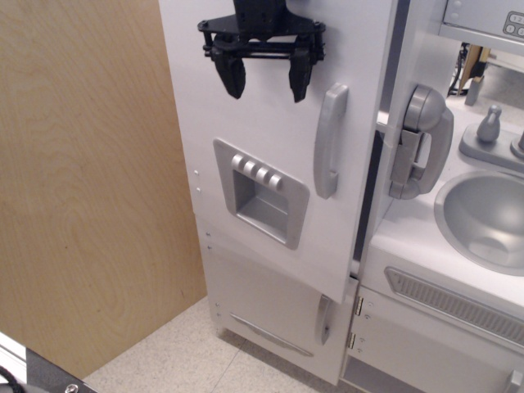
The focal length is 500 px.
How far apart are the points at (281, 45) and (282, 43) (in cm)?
0.2
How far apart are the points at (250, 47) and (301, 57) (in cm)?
4.7
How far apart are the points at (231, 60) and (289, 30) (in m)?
0.06
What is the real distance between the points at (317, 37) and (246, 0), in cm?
6.1
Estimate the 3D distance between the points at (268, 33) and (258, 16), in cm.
1.6
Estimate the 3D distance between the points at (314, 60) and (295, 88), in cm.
3.0
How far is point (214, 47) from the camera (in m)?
0.41
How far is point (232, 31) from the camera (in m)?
0.39
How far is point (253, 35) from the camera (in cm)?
38.4
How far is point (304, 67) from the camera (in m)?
0.39
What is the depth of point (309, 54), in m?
0.39
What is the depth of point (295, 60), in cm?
39.1
